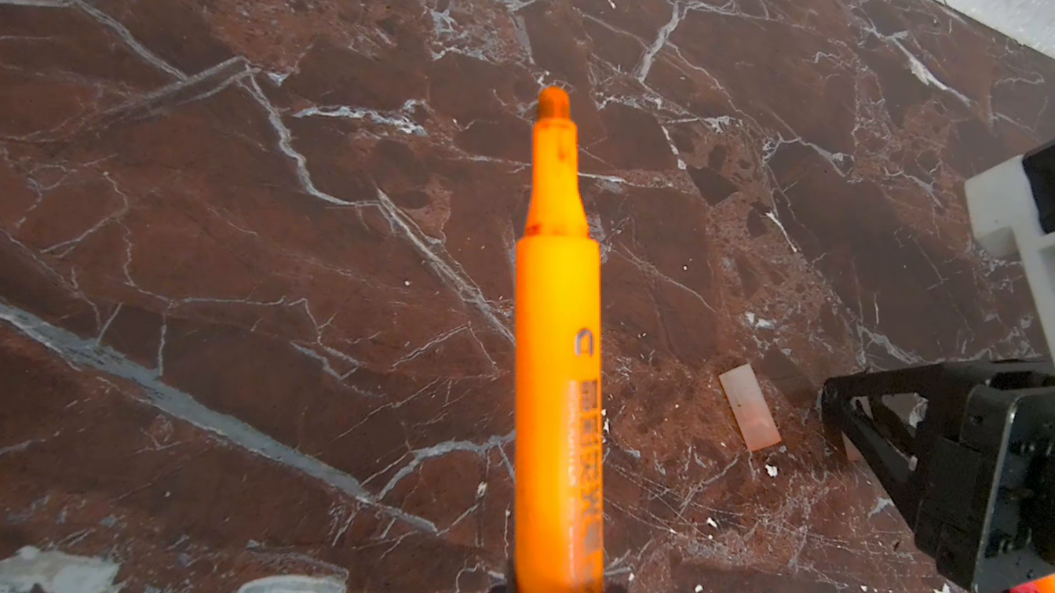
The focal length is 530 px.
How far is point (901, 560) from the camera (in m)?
0.26
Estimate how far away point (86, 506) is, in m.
0.16
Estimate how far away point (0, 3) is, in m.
0.20
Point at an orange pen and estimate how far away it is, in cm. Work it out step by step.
Position in the image: (557, 536)
Edge pixels: (516, 438), (600, 438)
Size in pixels = 600 - 516 = 84 px
True size ≈ 1.3 cm
Depth = focal length * true size / size in pixels = 530 * 1.3 / 84 = 8.2 cm
